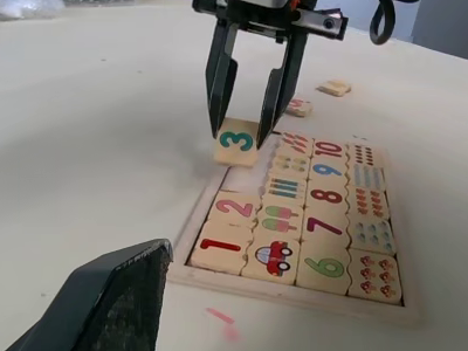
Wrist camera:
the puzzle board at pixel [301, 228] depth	0.27 m
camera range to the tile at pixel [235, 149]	0.31 m
